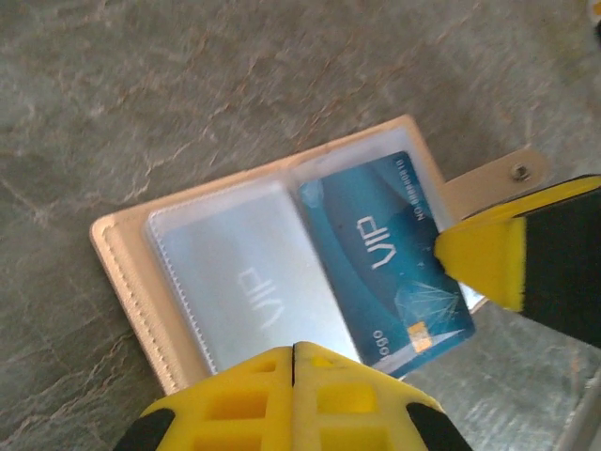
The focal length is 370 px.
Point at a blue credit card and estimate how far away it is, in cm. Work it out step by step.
Pixel: (406, 314)
Endpoints: (350, 169), (424, 362)
Apparent size = √((424 − 350)² + (362 − 169)²) = 207 px
Real size ≈ 8.4 cm
Distance from the camera = focal length × real size ÷ apparent size = 370 × 8.4 ÷ 207 = 15.0 cm
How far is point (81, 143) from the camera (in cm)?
12.0
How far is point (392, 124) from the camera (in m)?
0.19
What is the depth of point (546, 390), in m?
0.20
